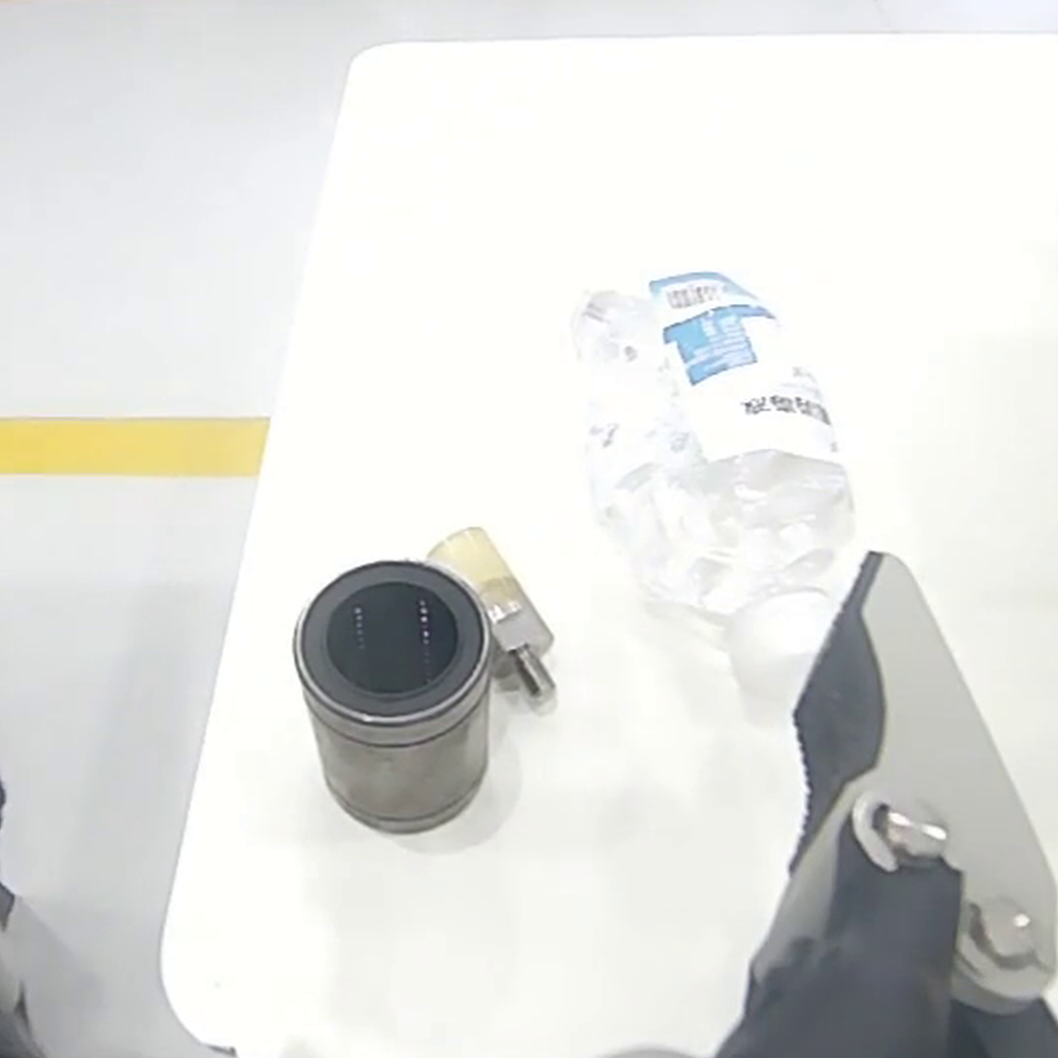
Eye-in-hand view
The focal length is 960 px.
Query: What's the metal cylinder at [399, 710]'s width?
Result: Approx. 4.7 centimeters
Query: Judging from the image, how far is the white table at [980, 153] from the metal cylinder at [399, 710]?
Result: Approx. 48.0 centimeters
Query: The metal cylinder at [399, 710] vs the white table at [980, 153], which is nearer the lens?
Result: The metal cylinder
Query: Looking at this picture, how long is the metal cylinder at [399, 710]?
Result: Approx. 7.9 centimeters
